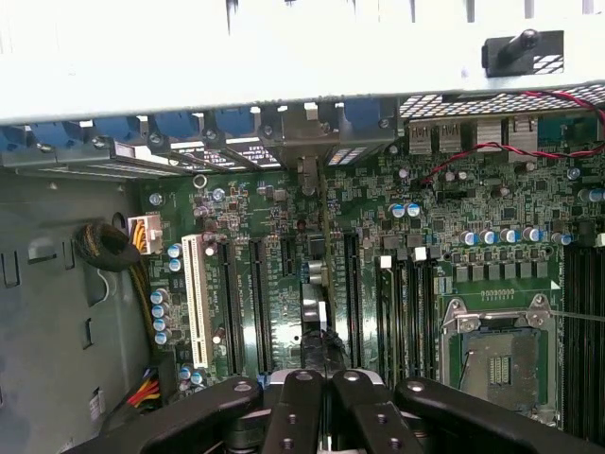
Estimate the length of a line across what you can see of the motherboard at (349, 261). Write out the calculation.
True span ~ 28.6 cm
Endpoints: (163, 244), (598, 285)
Apparent span = sqrt((598 - 163)**2 + (285 - 244)**2) = 437 px
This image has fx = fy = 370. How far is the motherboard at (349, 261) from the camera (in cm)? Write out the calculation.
Depth = focal length * true span / apparent span = 370 * 28.6 / 437 = 24.2 cm
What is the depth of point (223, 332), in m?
0.246
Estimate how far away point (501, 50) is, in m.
0.088
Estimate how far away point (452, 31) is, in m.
0.088
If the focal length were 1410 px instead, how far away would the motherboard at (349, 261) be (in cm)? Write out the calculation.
Depth = focal length * true span / apparent span = 1410 * 28.6 / 437 = 92.3 cm
